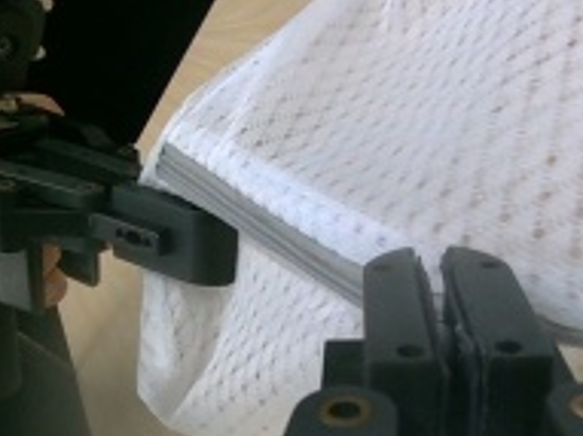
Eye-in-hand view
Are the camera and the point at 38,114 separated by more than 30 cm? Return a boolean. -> false
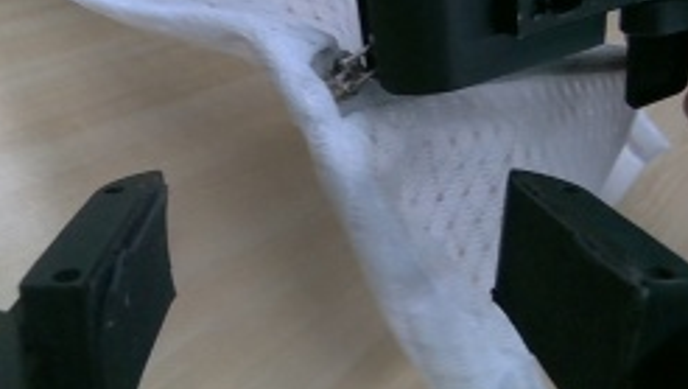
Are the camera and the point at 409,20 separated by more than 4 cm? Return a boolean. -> true
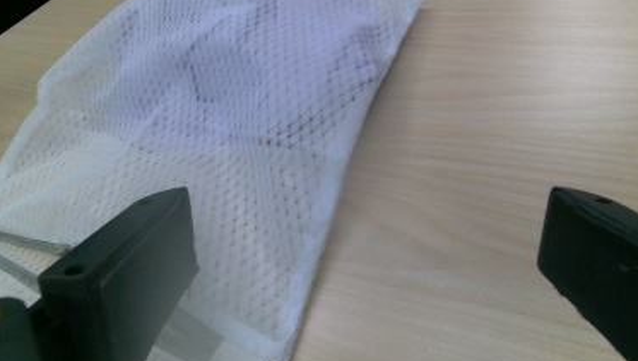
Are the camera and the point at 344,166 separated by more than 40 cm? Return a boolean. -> false
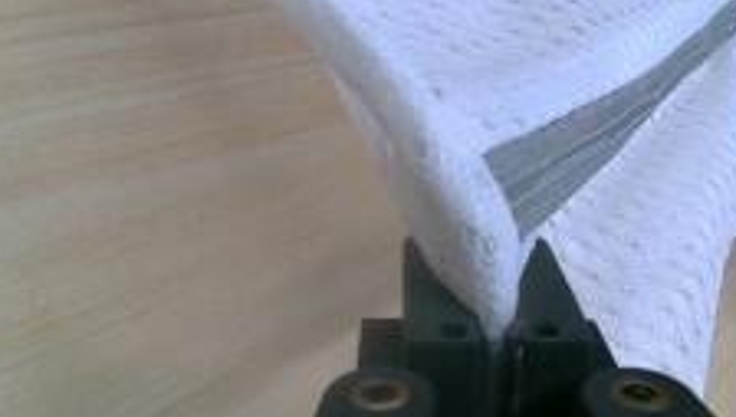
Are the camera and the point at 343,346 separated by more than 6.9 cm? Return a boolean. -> true
